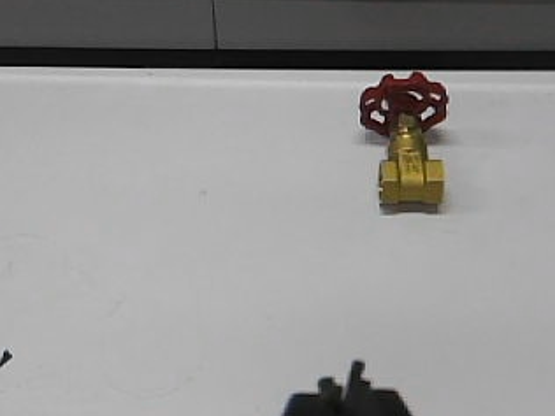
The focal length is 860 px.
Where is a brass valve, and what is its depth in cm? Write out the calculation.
Location: (401, 109)
Endpoints: (400, 205), (404, 80)
Size in the image = sqrt((404 - 400)^2 + (205 - 80)^2) = 125 px
True size: about 7.3 cm
Depth = focal length * true size / size in the image = 860 * 7.3 / 125 = 50.2 cm
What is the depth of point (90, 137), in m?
0.510
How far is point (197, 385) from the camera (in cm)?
39.3
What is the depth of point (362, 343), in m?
0.412
